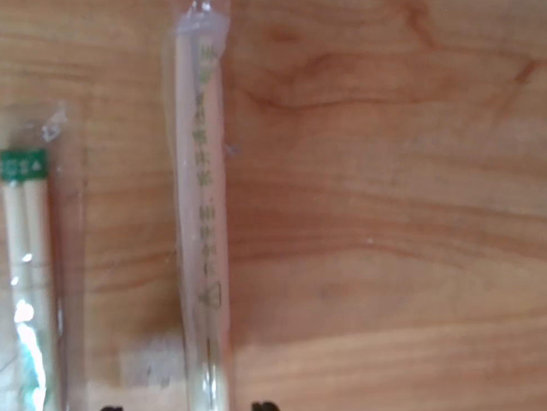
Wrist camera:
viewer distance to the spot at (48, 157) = 8 cm
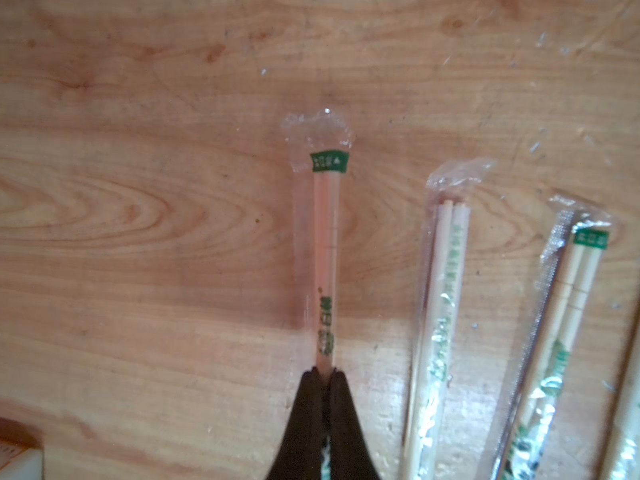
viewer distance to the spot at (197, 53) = 11 cm
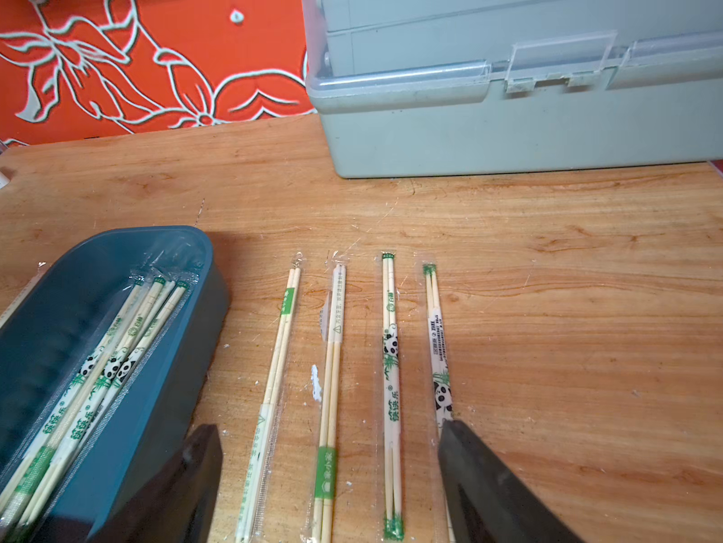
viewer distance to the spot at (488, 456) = 8 cm
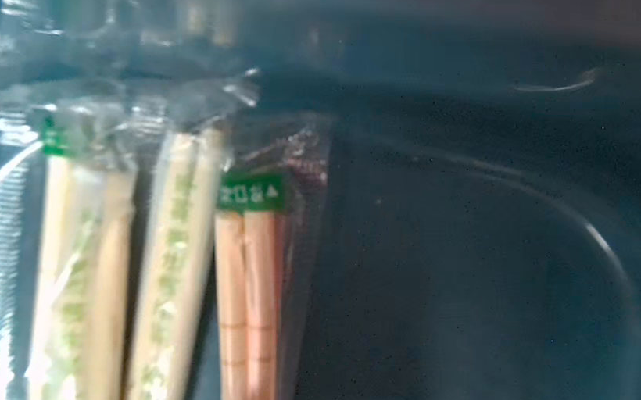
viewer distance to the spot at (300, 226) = 10 cm
